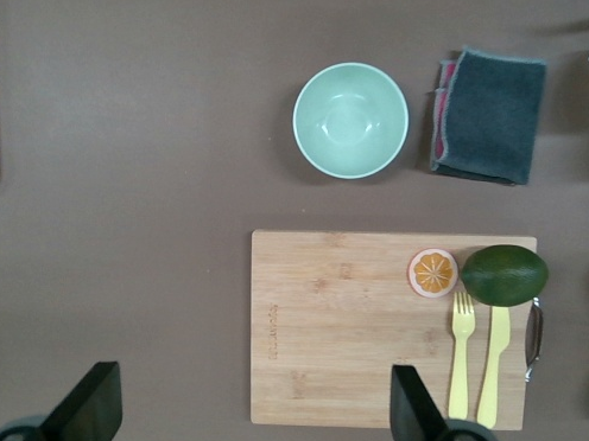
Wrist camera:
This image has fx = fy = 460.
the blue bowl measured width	12.1 centimeters
